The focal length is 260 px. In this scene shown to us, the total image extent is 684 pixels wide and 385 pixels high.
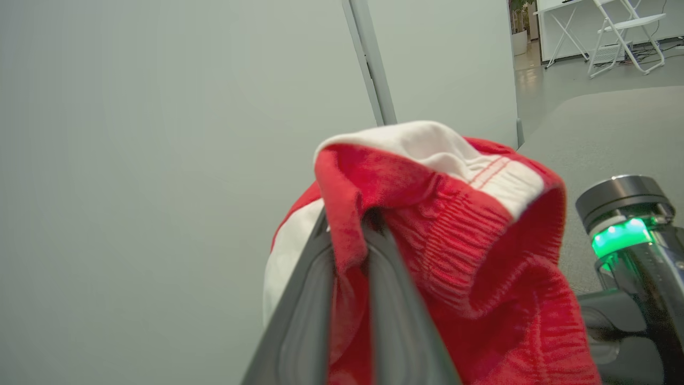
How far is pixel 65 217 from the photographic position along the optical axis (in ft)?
1.126

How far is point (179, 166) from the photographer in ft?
1.421

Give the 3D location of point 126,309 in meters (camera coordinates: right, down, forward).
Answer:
(-0.362, 0.212, 0.407)

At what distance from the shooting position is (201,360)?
1.607 feet

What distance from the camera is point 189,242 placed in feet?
1.509

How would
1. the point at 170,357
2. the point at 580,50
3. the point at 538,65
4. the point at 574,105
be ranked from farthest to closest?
1. the point at 538,65
2. the point at 580,50
3. the point at 574,105
4. the point at 170,357

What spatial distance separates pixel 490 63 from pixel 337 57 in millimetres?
881

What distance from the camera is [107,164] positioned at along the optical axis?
0.369m

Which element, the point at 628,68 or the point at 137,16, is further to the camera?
the point at 628,68

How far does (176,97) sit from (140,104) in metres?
0.053

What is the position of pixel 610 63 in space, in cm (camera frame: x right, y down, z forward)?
(283.2, -125.9, 261.9)

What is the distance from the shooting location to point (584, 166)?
600 millimetres

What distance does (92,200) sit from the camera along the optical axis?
14.24 inches

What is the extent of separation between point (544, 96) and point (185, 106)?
3270 mm

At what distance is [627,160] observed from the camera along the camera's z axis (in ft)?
1.861

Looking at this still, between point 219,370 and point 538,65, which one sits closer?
point 219,370

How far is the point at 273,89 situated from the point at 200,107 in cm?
14.7

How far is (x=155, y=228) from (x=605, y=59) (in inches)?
160.92

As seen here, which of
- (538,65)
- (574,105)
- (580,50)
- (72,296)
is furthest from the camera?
(538,65)

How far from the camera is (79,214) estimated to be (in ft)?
1.160

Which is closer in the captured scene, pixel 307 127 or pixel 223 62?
pixel 223 62

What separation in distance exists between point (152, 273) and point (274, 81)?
0.418 m

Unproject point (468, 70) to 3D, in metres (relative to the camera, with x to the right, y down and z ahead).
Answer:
(0.492, -0.443, 1.024)
